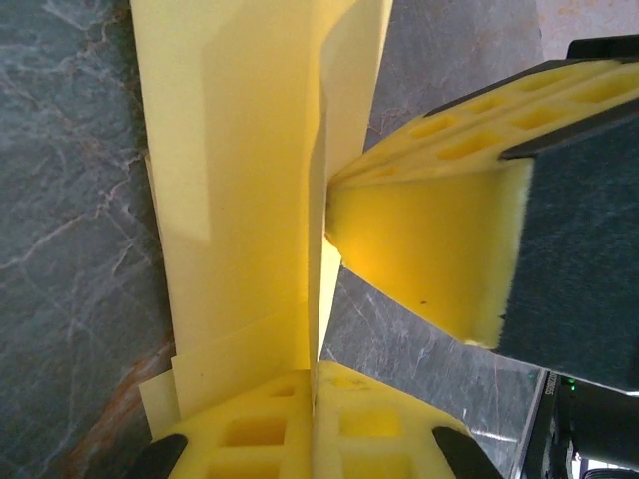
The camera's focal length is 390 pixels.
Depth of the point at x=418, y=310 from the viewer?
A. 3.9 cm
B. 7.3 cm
B.
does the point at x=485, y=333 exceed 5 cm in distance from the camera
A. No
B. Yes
B.
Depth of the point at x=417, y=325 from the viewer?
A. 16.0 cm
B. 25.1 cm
A.
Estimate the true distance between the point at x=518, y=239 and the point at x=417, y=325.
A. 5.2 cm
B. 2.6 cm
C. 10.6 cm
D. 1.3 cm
C.
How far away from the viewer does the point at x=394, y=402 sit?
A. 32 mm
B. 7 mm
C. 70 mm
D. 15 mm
C.
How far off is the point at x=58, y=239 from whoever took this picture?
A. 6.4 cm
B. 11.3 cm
A.
